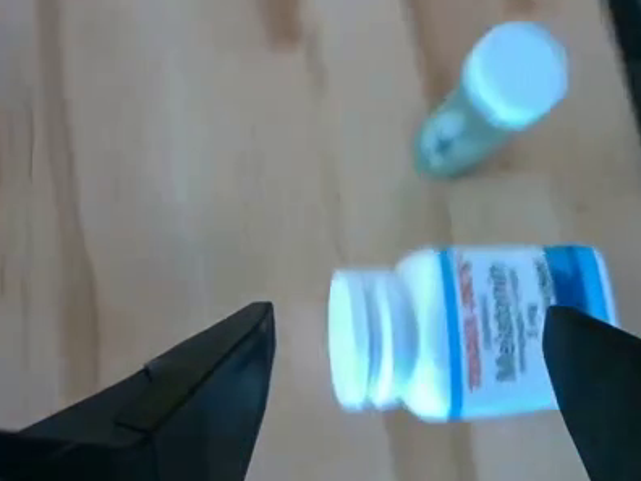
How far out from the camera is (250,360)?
8.9 cm

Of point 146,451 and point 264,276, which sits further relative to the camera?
point 264,276

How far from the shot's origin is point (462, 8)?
21.0 centimetres

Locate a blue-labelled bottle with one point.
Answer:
[475, 334]

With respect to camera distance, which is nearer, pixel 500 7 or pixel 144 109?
pixel 144 109

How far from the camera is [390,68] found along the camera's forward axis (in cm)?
20.0

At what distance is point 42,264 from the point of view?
0.170 m

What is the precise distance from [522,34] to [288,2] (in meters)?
0.097

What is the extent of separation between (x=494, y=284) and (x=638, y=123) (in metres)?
0.128

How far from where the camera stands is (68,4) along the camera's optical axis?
0.187 m

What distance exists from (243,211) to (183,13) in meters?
0.076

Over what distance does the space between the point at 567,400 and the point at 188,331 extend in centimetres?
11.7

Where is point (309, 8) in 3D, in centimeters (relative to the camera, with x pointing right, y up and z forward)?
(-0.4, 8.8, 20.0)

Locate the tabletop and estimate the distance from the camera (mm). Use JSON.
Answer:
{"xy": [94, 154], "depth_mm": 178}

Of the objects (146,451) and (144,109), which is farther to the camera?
(144,109)

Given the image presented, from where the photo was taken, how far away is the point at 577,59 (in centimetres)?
21.3

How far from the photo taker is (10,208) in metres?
0.172

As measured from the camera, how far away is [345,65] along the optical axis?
7.77 inches

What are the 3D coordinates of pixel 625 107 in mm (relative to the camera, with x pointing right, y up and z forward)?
(131, 57, 212)
